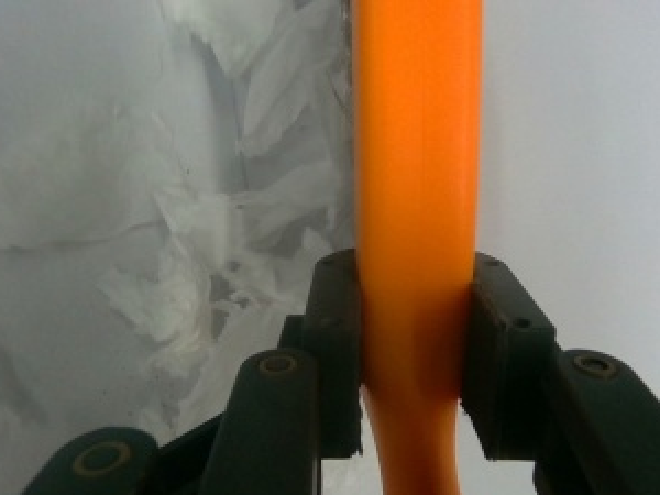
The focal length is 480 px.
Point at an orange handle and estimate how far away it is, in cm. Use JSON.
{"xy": [414, 36], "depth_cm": 7.9}
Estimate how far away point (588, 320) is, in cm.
20.0
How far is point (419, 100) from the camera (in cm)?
8.1
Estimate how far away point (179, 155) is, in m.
0.149
